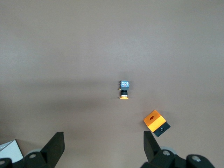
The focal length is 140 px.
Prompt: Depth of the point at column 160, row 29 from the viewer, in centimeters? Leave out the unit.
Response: 55.8

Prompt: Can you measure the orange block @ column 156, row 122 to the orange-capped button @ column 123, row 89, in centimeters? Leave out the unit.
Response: 18.5

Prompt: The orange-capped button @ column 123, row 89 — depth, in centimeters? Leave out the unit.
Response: 56.6

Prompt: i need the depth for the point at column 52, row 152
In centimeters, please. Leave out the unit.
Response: 12.1

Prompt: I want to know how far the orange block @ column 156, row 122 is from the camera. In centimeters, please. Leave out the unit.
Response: 54.2

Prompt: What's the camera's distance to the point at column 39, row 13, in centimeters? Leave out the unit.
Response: 53.4

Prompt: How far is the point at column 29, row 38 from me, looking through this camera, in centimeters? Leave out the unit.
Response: 54.8

